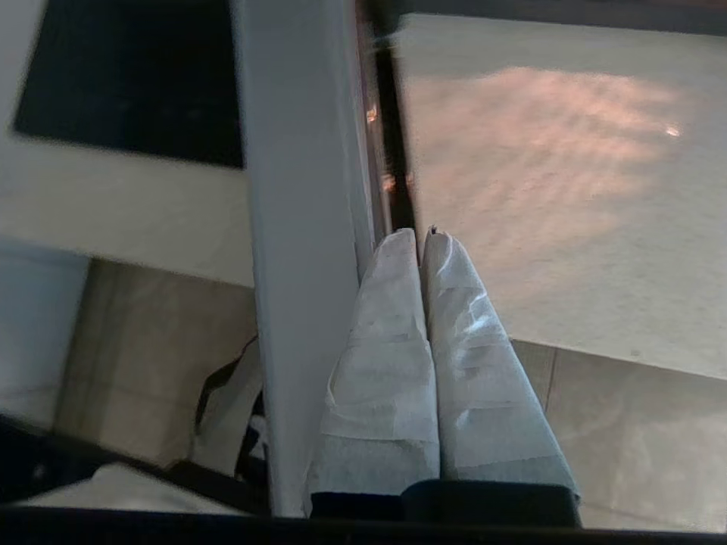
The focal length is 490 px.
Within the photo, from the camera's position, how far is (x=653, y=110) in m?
0.380

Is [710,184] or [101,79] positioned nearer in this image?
[710,184]

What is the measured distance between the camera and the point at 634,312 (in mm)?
368

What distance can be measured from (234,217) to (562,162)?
28.2 cm

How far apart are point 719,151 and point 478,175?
0.182m

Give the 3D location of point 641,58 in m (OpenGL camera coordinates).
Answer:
(0.223, 0.172, -0.385)

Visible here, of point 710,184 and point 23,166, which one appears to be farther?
point 23,166

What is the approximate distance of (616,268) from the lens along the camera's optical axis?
0.373 metres

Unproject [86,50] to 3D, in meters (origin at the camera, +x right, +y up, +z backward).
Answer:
(-0.277, 0.223, -0.489)

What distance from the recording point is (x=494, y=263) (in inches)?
15.38

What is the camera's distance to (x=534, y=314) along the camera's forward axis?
0.381 m

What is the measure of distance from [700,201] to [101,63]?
0.552 meters

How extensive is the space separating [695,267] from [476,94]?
0.219 metres

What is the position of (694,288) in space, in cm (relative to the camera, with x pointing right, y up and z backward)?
(25.0, -1.2, -36.1)

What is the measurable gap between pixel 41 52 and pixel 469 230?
47.0cm

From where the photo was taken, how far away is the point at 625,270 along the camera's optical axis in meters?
0.372

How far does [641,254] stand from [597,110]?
121mm

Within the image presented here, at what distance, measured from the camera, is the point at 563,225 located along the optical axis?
0.384 metres

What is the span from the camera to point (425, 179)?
40.9cm

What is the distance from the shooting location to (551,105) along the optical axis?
396 mm
